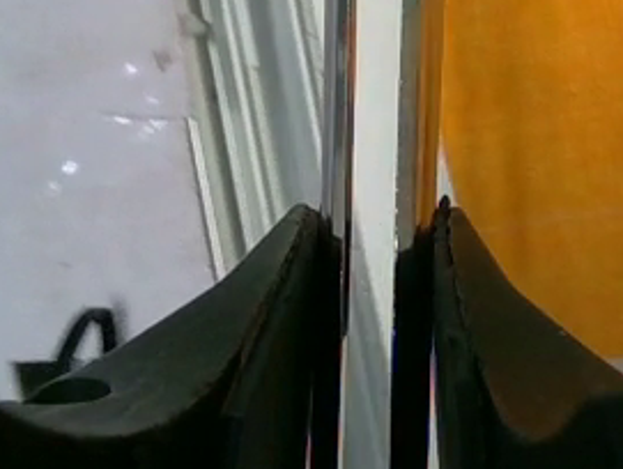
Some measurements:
(1) What depth would a depth sensor at the camera report for the spot at column 536, row 398? Answer in a sentence.
Solution: In camera coordinates, the spot at column 536, row 398 has a depth of 74mm.
(2) Depth reading at the spot at column 129, row 281? Answer in a sentence.
Solution: In this image, the depth of the spot at column 129, row 281 is roughly 370mm.
(3) Estimate the distance between the camera and the spot at column 221, row 152. Tell me briefly.
Solution: The depth of the spot at column 221, row 152 is 338mm.
